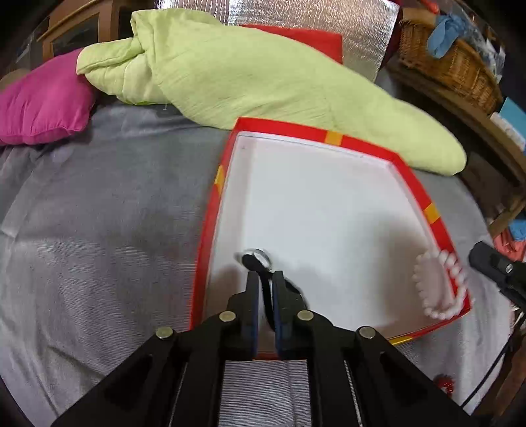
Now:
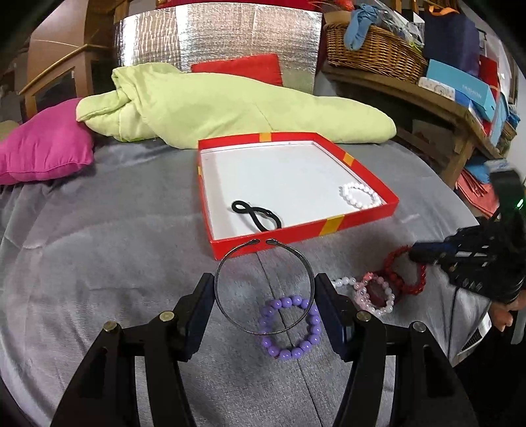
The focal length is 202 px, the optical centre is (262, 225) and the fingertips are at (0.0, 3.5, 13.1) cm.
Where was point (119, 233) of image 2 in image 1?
[86, 267]
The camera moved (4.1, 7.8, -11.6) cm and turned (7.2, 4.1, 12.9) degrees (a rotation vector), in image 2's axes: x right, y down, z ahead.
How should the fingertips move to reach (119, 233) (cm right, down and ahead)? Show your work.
Match in image 1: (86, 267)
Lens distortion: too large to triangulate
Depth ~ 22.3 cm
Right of the camera ~ -19.2 cm
Down from the camera ~ 1.0 cm
Offset = (right, down, depth) - fingertips = (-19.2, 1.0, 22.3) - (0.0, 3.5, 13.1) = (-19.2, -2.5, 9.2) cm
Between the fingers? no
